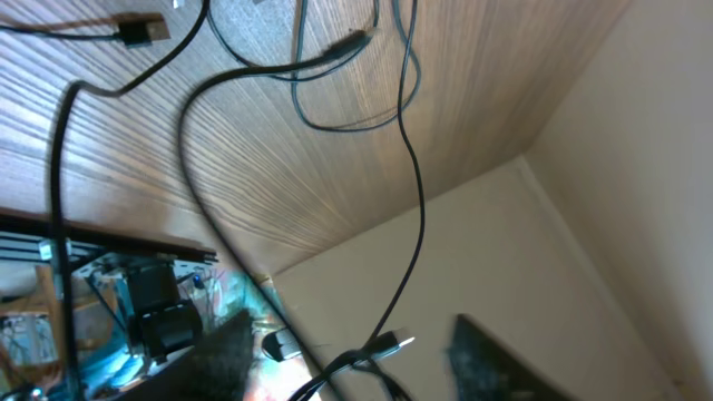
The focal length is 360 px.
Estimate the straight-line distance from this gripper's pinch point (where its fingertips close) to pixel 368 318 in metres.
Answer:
0.909

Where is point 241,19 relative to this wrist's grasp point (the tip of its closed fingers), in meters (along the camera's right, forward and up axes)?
(-0.083, 0.164, 0.165)

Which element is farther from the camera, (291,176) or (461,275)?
(461,275)

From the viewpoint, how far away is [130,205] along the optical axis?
413 mm

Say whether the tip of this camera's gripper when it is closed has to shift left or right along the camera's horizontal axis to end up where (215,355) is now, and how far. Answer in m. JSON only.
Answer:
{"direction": "left", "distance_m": 0.026}

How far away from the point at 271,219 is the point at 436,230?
1.644 ft

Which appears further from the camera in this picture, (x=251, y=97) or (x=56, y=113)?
(x=251, y=97)

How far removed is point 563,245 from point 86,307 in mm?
979

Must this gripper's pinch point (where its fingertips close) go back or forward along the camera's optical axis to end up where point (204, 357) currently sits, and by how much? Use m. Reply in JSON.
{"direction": "back", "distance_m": 0.029}

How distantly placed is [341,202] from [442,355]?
498mm

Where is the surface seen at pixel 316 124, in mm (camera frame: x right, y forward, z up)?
(-48, 425, 91)

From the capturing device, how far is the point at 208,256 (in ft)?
2.120

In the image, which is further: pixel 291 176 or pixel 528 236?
pixel 528 236

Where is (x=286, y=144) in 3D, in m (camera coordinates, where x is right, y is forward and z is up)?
(-0.085, 0.435, 0.069)

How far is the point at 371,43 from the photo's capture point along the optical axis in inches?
13.37

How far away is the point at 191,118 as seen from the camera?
0.328m

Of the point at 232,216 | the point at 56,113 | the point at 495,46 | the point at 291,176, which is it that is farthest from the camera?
the point at 232,216

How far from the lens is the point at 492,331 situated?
0.893 metres

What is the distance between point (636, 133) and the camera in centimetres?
57.4

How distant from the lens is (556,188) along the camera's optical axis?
0.900 m

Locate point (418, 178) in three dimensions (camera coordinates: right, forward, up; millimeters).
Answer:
(131, 781, 49)

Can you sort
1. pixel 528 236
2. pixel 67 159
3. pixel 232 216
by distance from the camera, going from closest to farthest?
pixel 67 159 → pixel 232 216 → pixel 528 236

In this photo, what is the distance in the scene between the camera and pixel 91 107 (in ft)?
0.893

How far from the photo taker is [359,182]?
646 mm

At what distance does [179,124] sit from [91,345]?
1.132ft

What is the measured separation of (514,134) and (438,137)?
10.16 inches

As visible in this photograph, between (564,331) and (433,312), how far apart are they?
12.20 inches
